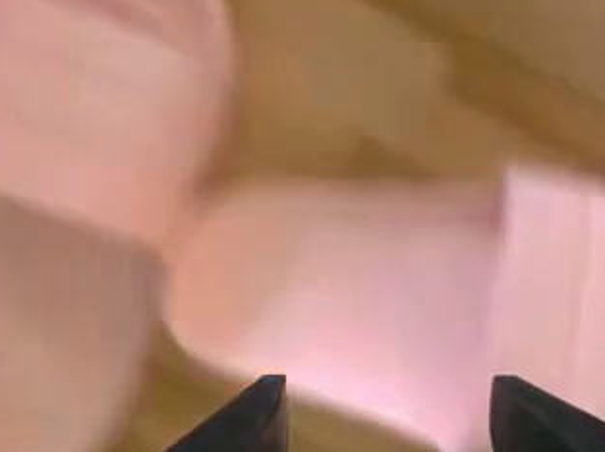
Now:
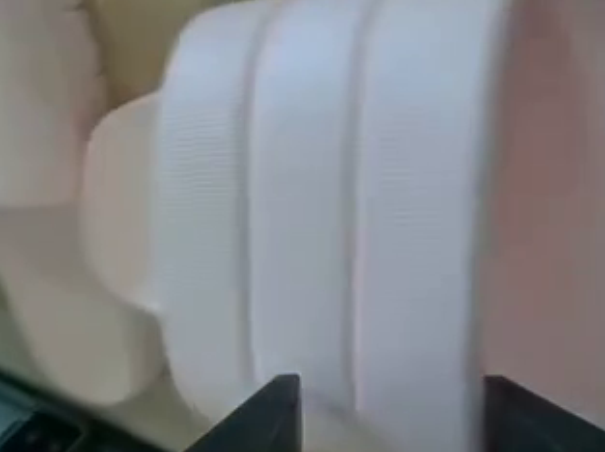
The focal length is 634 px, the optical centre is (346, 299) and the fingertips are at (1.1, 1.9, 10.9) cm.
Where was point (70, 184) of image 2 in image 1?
[165, 225]
